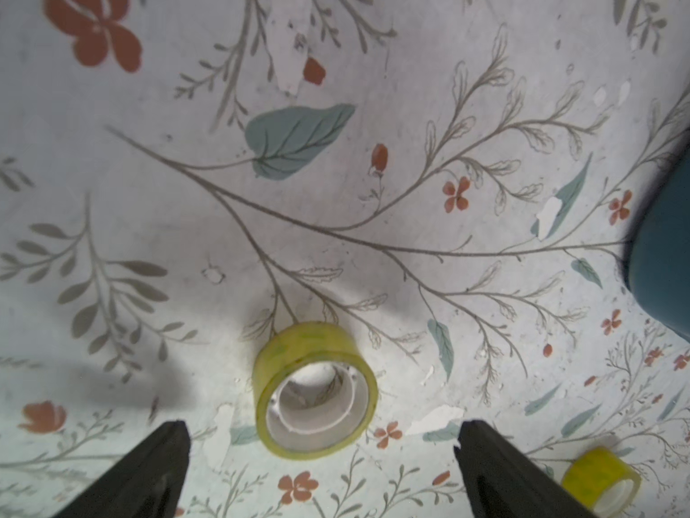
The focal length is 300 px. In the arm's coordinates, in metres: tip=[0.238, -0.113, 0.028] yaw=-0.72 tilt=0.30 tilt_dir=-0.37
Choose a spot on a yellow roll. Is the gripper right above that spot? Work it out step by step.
Yellow roll: at (316, 389)
Spot straight below the gripper: (314, 381)
Gap right in the picture ≈ 0.000 m
Gap up in the picture ≈ -0.004 m
Picture right, in the arm's axes = (cos(yaw), sin(yaw)) = (cos(-0.72), sin(-0.72)) = (0.752, -0.659)
Picture up, in the arm's axes = (-sin(yaw), cos(yaw)) = (0.659, 0.752)
Move = gap right × picture right + gap up × picture up = 0.000 × (0.752, -0.659) + (-0.004) × (0.659, 0.752) = (-0.003, -0.003) m
New position = tip + move = (0.238, -0.113) + (-0.003, -0.003) = (0.235, -0.116) m
Length of the move = √((-0.003)² + (-0.003)²) = 0.004 m
Lined up (within 0.02 m)? 0.004 < 0.02, so yes
